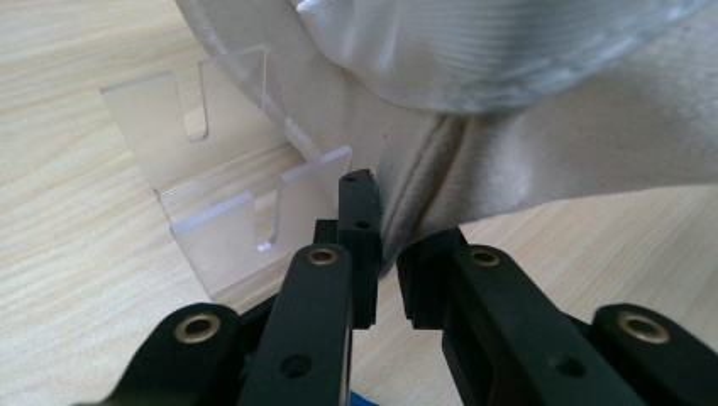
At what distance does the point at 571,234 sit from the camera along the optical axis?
215 millimetres

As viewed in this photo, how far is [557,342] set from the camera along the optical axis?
5.4cm

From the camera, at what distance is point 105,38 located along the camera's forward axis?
0.237m

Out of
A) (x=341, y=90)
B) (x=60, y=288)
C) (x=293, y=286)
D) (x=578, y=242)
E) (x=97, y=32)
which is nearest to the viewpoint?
(x=293, y=286)

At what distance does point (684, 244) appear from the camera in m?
0.226

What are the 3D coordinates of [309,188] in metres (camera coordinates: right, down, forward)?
(-0.017, -0.005, 0.122)

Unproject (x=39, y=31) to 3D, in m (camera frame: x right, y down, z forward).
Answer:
(-0.202, -0.109, 0.231)

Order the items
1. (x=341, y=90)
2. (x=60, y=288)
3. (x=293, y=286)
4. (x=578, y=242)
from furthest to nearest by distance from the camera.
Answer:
(x=578, y=242) → (x=60, y=288) → (x=341, y=90) → (x=293, y=286)

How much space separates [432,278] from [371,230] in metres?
0.018

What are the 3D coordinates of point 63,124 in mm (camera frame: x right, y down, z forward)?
(-160, -43, 198)

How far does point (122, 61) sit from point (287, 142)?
12.1 centimetres

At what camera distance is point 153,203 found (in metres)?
0.182

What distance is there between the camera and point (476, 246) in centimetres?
8.2

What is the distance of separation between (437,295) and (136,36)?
10.41 inches

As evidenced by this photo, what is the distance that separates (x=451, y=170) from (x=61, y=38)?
27.5cm

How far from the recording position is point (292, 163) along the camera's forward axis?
0.676 feet

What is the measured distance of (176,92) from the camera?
0.145 meters

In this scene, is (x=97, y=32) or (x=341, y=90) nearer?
(x=341, y=90)

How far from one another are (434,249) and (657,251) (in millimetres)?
212

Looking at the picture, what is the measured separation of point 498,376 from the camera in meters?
0.057

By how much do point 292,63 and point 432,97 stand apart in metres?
0.097

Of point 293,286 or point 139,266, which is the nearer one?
point 293,286

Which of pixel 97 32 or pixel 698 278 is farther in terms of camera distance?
pixel 97 32
